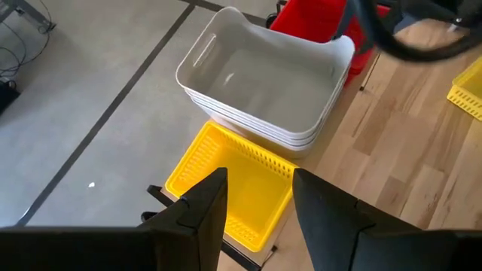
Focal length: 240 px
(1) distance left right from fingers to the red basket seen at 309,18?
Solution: 10.8 cm right
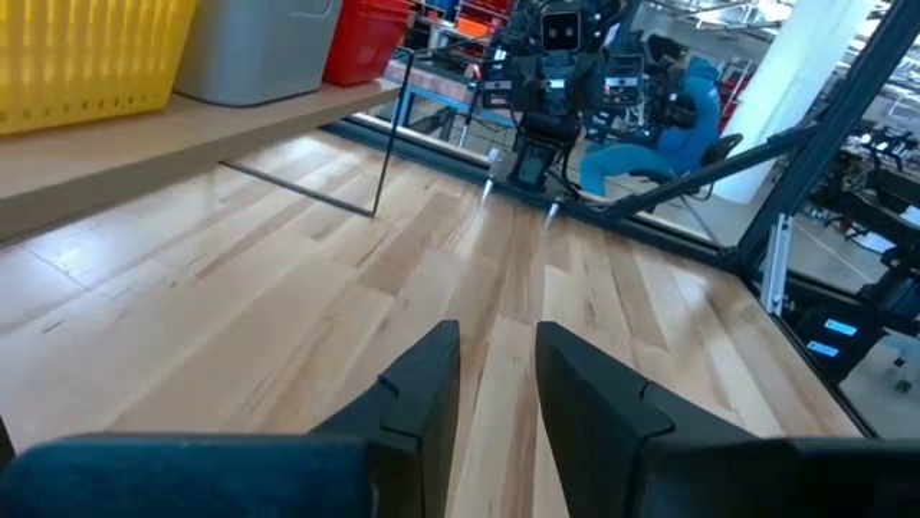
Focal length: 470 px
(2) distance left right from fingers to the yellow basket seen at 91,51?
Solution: 14.3 cm left
